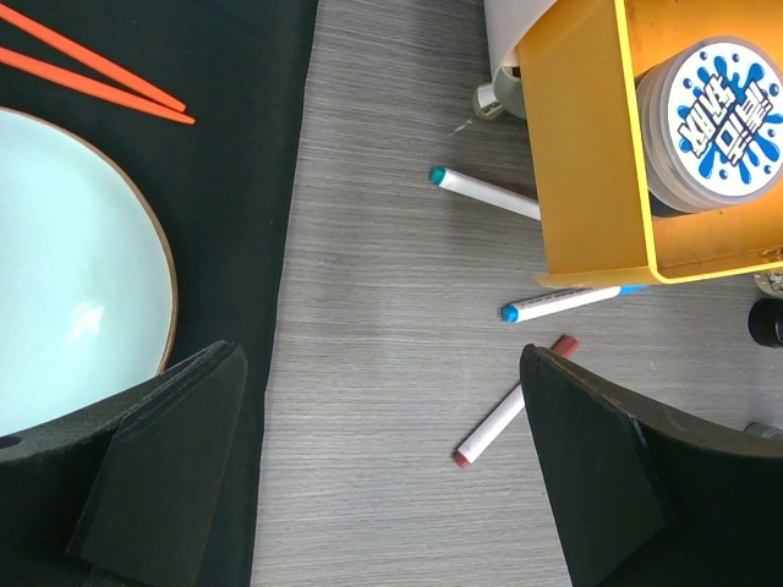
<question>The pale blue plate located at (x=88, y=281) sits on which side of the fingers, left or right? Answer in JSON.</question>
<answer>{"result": "left"}</answer>
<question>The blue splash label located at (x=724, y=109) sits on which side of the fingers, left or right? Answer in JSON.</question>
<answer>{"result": "right"}</answer>
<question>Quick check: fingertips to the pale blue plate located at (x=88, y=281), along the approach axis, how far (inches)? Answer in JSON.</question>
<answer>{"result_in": 3.8}</answer>
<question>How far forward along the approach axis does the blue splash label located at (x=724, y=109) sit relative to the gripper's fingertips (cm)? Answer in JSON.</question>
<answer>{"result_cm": 8.7}</answer>
